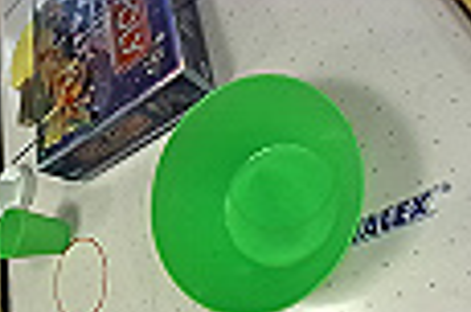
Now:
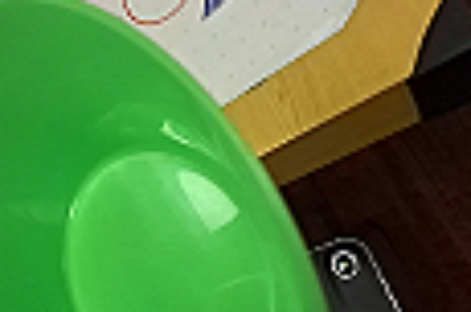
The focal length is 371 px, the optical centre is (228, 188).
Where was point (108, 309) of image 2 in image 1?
out of view
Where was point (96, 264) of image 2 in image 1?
out of view
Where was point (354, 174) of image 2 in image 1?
hidden
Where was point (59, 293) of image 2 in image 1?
out of view
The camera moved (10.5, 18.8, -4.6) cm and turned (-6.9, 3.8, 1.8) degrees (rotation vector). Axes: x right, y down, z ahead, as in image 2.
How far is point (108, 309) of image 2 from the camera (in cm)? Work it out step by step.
Match in image 1: out of view, so can't triangulate
Depth ≈ 17.5 cm
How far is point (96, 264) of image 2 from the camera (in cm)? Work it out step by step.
Match in image 1: out of view, so can't triangulate
Depth ≈ 17.8 cm
